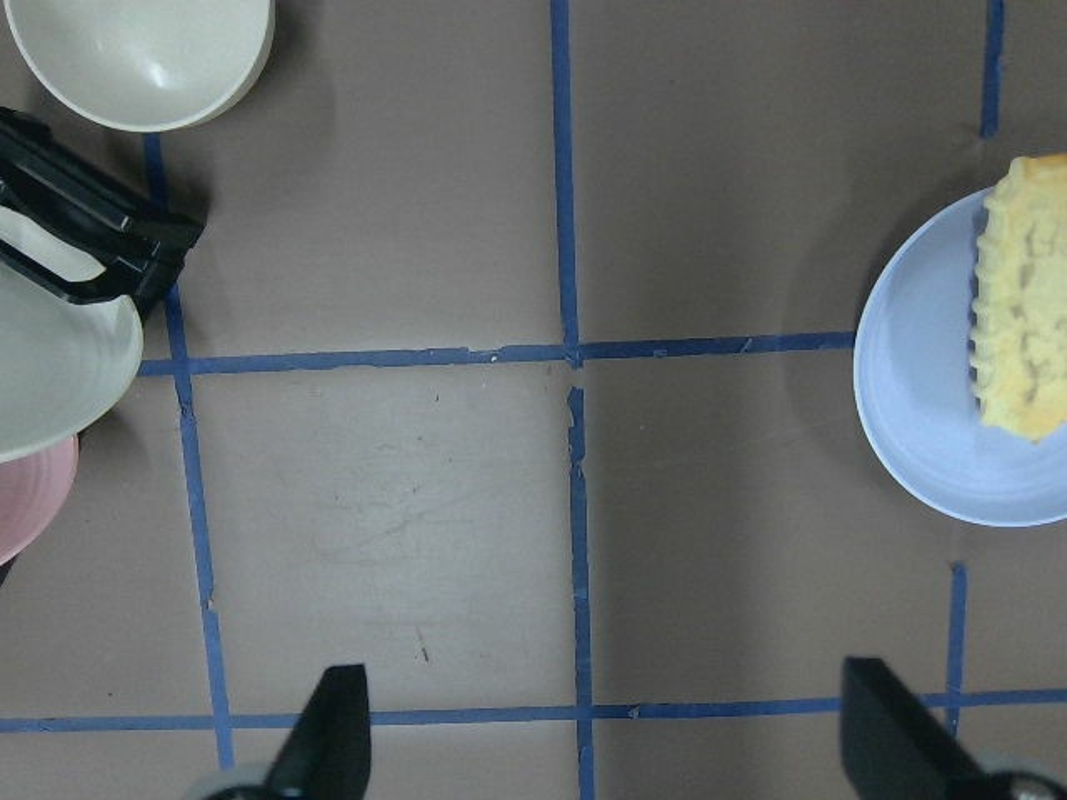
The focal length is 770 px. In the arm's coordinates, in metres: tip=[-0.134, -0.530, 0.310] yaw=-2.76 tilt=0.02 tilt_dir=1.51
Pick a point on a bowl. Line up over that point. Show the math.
Bowl: at (139, 65)
Going straight down, the gripper lands at: (565, 429)
Offset right in the image ≈ -0.239 m
Offset up in the image ≈ 0.215 m
Image right, in the arm's axes = (cos(yaw), sin(yaw)) = (cos(-2.76), sin(-2.76)) = (-0.928, -0.372)
Image up, in the arm's axes = (-sin(yaw), cos(yaw)) = (0.372, -0.928)
Move = offset right × image right + offset up × image up = -0.239 × (-0.928, -0.372) + 0.215 × (0.372, -0.928) = (0.302, -0.111) m
New position = tip + move = (-0.134, -0.530) + (0.302, -0.111) = (0.168, -0.641) m
Length of the move = √(0.302² + (-0.111)²) = 0.322 m
Lined up to begin with (within 0.02 m)? 0.322 ≥ 0.02, so no
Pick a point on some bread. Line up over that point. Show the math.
Bread: at (1021, 304)
Going straight down, the gripper lands at: (565, 429)
Offset right in the image ≈ 0.255 m
Offset up in the image ≈ 0.071 m
Image right, in the arm's axes = (cos(yaw), sin(yaw)) = (cos(-2.76), sin(-2.76)) = (-0.928, -0.372)
Image up, in the arm's axes = (-sin(yaw), cos(yaw)) = (0.372, -0.928)
Move = offset right × image right + offset up × image up = 0.255 × (-0.928, -0.372) + 0.071 × (0.372, -0.928) = (-0.210, -0.161) m
New position = tip + move = (-0.134, -0.530) + (-0.210, -0.161) = (-0.344, -0.691) m
Length of the move = √((-0.210)² + (-0.161)²) = 0.265 m
Lined up to begin with (within 0.02 m)? 0.265 ≥ 0.02, so no
